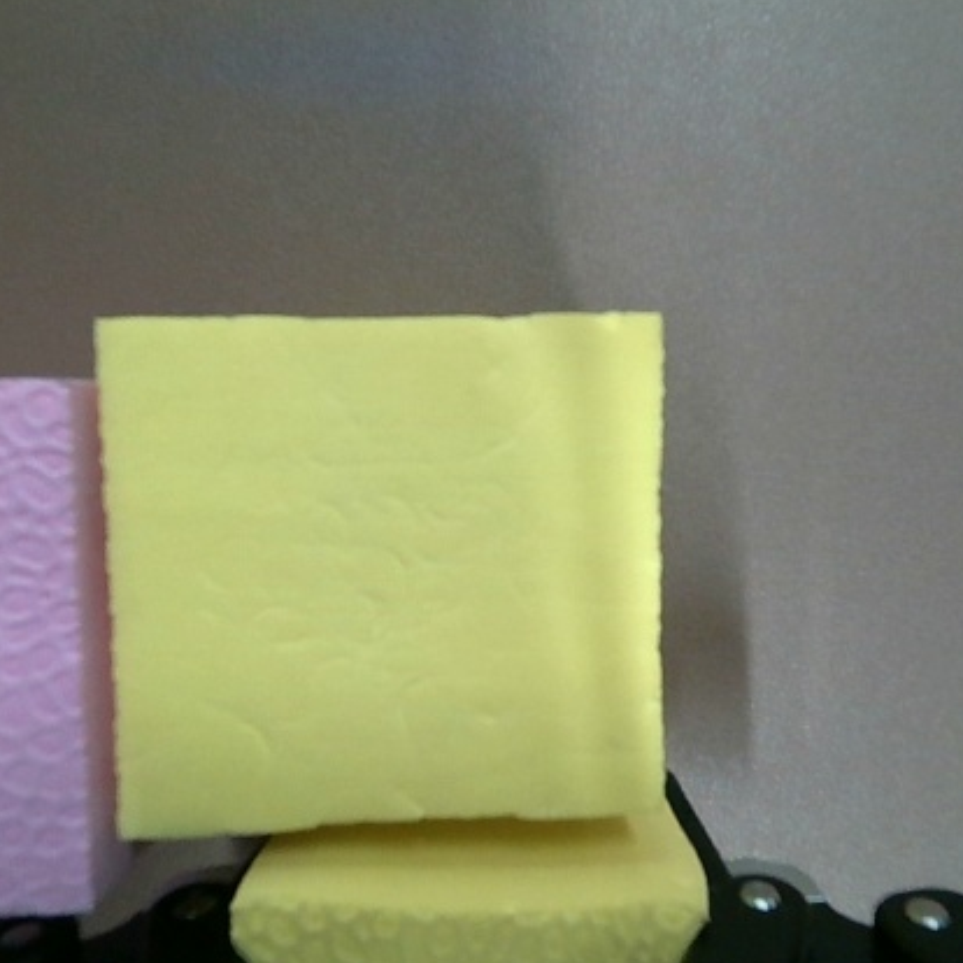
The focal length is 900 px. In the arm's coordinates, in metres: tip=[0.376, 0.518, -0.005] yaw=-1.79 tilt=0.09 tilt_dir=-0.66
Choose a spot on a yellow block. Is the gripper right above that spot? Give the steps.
Yellow block: pixel (494, 926)
Spot straight below the gripper: (495, 805)
Error right in the picture ≈ 0.001 m
Error up in the picture ≈ 0.011 m (as if seen from straight overhead; perspective puts the point's pixel below the landing spot)
Picture right, in the arm's axes = (cos(yaw), sin(yaw)) = (cos(-1.79), sin(-1.79)) = (-0.217, -0.976)
Picture up, in the arm's axes = (-sin(yaw), cos(yaw)) = (0.976, -0.217)
Move = error right * picture right + error up * picture up = 0.001 * (-0.217, -0.976) + 0.011 * (0.976, -0.217) = (0.011, -0.003) m
Goal = tip + move = (0.376, 0.518) + (0.011, -0.003) = (0.387, 0.515) m
Length of the move = sqrt(0.011^2 + (-0.003)^2) = 0.011 m
Lined up (within 0.02 m)? 0.011 < 0.02, so yes
